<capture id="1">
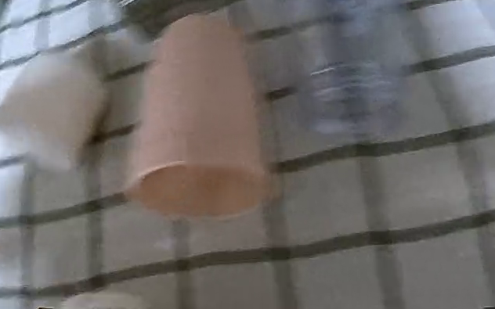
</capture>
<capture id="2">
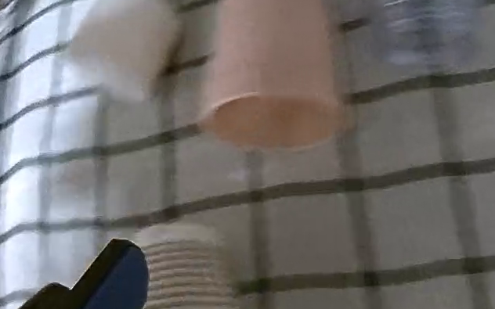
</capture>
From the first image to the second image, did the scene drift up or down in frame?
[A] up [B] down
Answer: A
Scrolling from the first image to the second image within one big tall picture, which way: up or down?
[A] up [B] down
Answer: B
